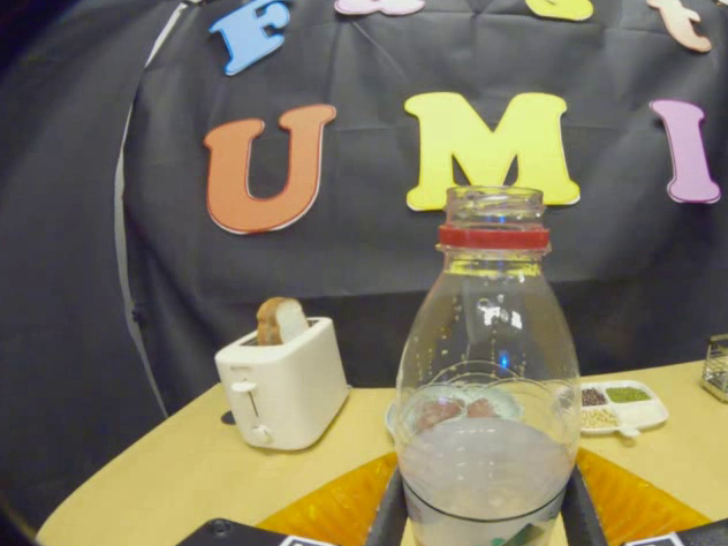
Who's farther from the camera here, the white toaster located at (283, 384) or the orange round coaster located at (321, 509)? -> The white toaster
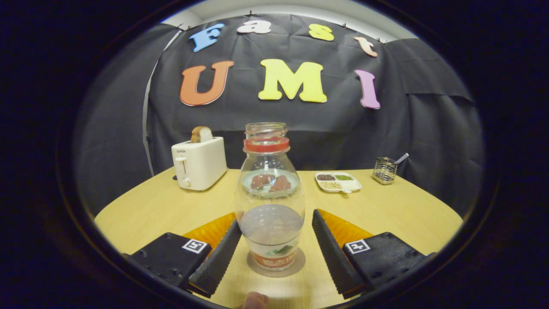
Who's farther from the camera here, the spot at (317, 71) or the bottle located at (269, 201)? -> The spot at (317, 71)
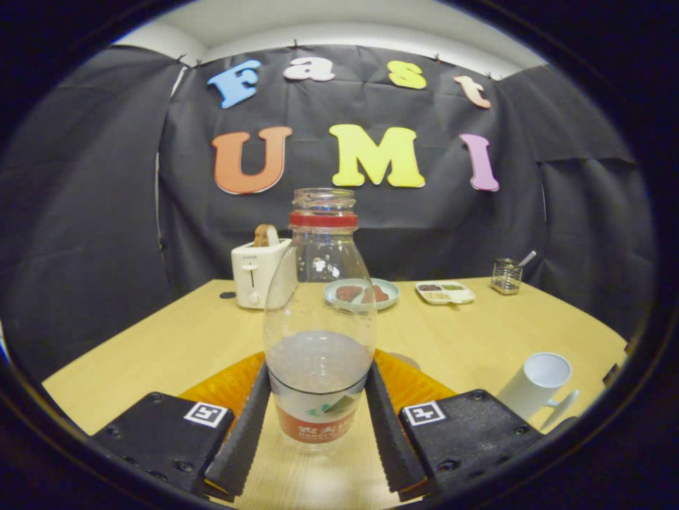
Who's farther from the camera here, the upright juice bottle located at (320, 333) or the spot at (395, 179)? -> The spot at (395, 179)
